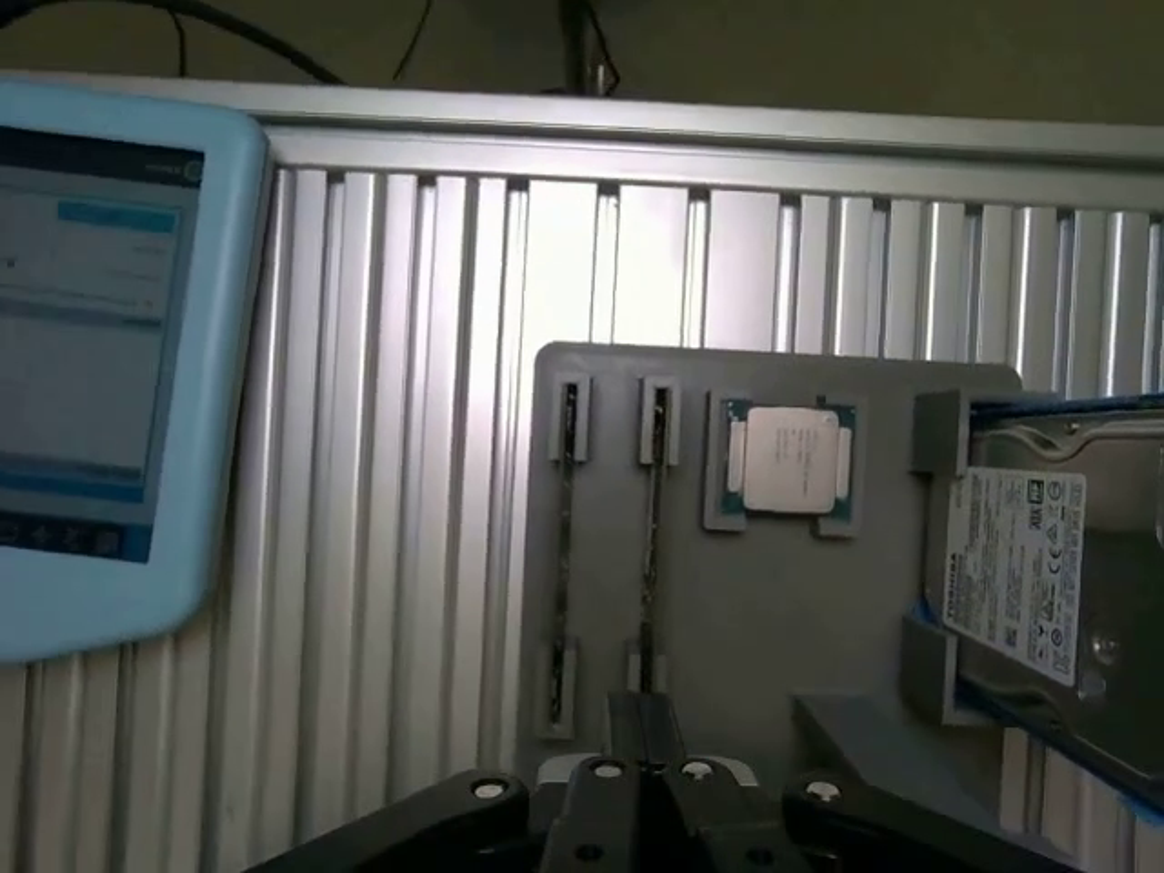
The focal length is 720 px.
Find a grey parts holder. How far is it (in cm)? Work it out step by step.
Position in the image: (773, 610)
Edges: (757, 774), (778, 354)
Size in the image = sqrt((778 - 757)**2 + (774 - 354)**2) = 421 px
Physical size ~ 17.8 cm
Distance = focal length * physical size / size in the image = 720 * 17.8 / 421 = 30.4 cm
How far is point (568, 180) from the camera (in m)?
0.314
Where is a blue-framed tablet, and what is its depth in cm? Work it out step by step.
Position in the image: (131, 195)
Edges: (134, 97), (134, 637)
Size in the image = 637 - 97 = 540 px
Physical size ~ 21.2 cm
Distance = focal length * physical size / size in the image = 720 * 21.2 / 540 = 28.3 cm
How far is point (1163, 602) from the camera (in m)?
0.176
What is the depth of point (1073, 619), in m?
0.204
